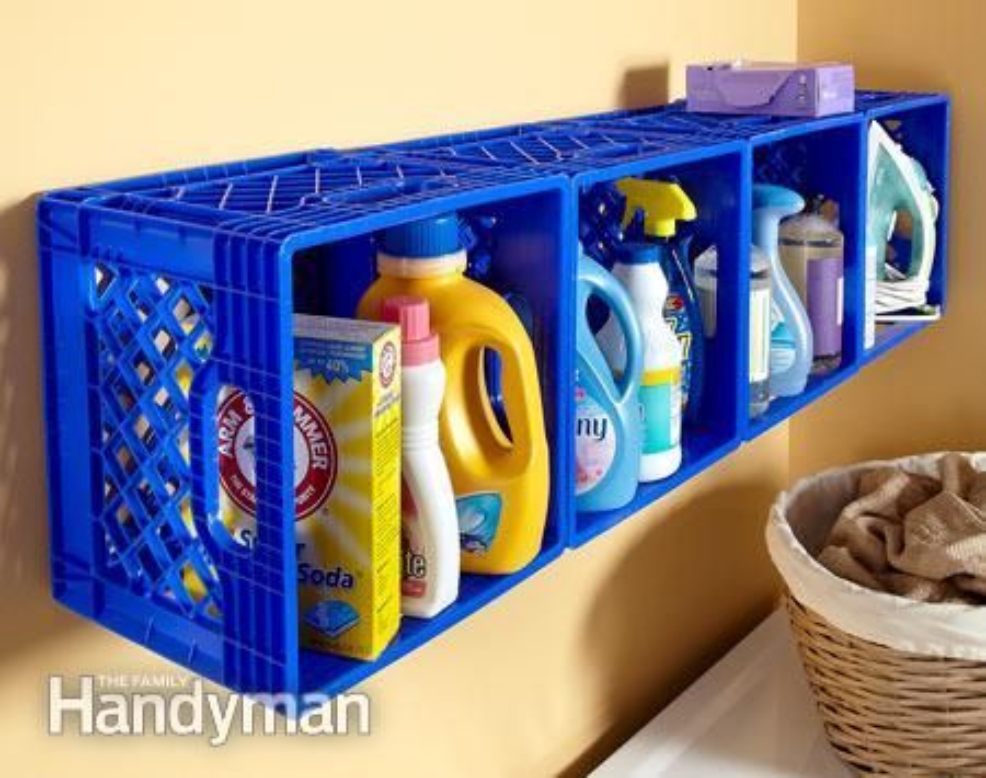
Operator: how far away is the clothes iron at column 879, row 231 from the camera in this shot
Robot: Maybe 246.7 cm.
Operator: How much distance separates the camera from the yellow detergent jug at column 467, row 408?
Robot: The camera is 175.3 cm from the yellow detergent jug at column 467, row 408.
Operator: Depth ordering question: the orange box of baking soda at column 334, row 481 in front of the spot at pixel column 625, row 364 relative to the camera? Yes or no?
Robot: yes
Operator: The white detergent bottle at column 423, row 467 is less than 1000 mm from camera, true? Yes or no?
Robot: no
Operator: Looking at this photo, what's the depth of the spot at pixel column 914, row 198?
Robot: About 244.1 cm.
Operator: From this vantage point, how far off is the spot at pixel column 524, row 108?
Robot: Close to 210.4 cm.
